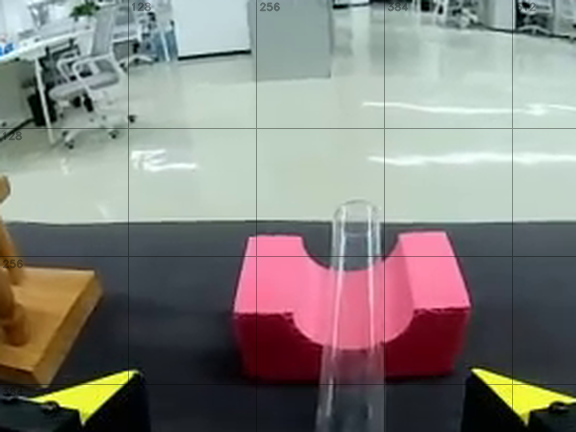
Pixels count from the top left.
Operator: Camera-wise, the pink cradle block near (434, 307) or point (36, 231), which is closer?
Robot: pink cradle block near (434, 307)
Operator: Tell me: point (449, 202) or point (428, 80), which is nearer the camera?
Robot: point (449, 202)
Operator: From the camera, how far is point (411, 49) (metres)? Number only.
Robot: 4.19
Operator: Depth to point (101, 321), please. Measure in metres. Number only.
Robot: 0.19
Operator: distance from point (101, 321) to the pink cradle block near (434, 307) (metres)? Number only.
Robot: 0.15
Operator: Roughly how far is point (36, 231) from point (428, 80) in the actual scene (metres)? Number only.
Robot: 3.47
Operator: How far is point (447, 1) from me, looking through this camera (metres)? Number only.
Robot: 5.09
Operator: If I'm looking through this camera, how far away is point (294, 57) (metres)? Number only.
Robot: 3.51
